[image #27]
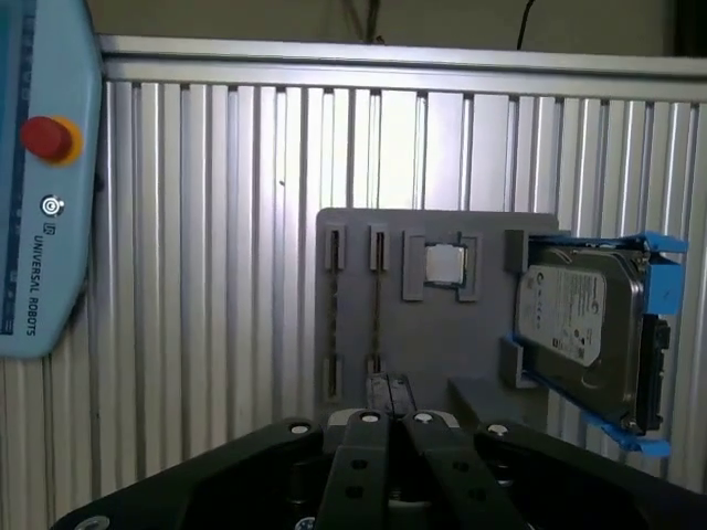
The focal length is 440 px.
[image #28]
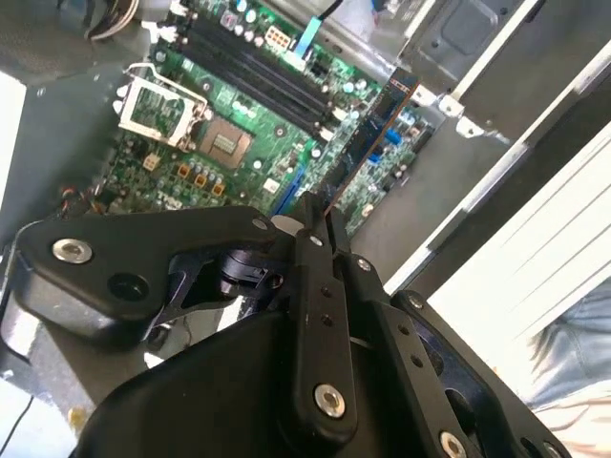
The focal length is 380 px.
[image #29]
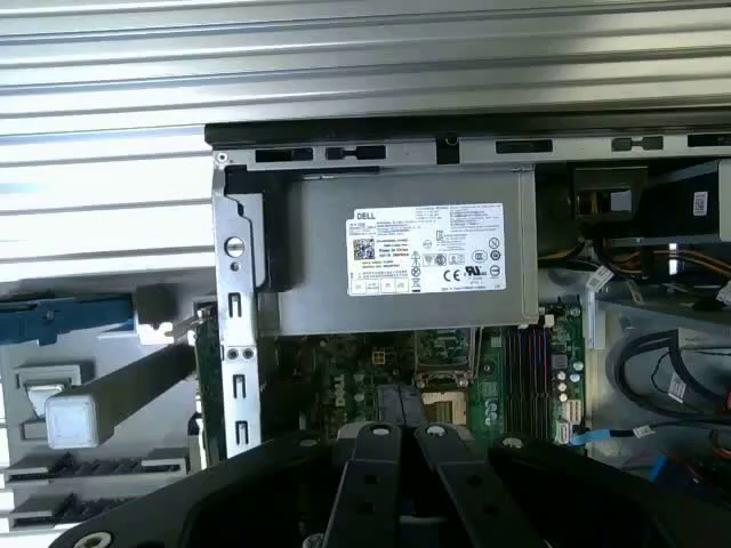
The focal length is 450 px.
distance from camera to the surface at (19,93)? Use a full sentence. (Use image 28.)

The surface at (19,93) has a depth from the camera of 201 millimeters.

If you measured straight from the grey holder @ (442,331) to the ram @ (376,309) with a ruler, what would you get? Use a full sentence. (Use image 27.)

The distance of the grey holder @ (442,331) from the ram @ (376,309) is about 60 millimeters.

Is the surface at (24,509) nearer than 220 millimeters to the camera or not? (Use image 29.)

Nope.

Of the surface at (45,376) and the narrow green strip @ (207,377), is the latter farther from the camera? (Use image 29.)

Nope.

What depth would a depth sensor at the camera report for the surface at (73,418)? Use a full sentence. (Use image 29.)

The distance from the camera to the surface at (73,418) is 237 millimeters.

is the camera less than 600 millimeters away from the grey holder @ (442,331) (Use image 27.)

Yep.

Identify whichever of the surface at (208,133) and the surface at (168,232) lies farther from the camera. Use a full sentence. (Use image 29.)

Looking at the surface at (208,133) and the surface at (168,232), the one further back is the surface at (168,232).

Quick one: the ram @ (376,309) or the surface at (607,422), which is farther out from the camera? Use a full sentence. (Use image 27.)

When the surface at (607,422) and the ram @ (376,309) are compared by camera distance, the farther is the ram @ (376,309).

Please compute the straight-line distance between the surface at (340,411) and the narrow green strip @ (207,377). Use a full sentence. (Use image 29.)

The distance of the surface at (340,411) from the narrow green strip @ (207,377) is about 115 millimeters.

